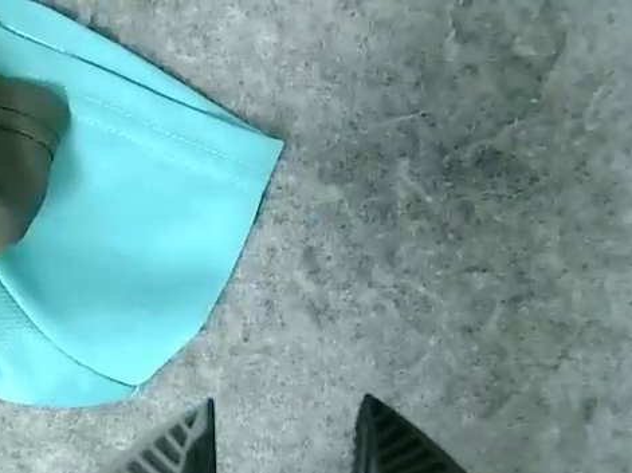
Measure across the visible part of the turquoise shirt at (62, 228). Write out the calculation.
Real size ≈ 12.4 cm
Endpoints: (3, 399), (125, 48)
Apparent size = √((125 - 3)² + (399 - 48)²) = 372 px
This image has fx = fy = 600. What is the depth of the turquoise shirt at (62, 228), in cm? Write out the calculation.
Distance from the camera = focal length · real size / apparent size = 600 · 12.4 / 372 = 20.0 cm
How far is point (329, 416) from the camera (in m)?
0.228
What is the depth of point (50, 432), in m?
0.231
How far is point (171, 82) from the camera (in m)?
0.197
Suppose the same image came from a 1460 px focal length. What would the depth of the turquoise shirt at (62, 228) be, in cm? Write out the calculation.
Distance from the camera = focal length · real size / apparent size = 1460 · 12.4 / 372 = 48.7 cm
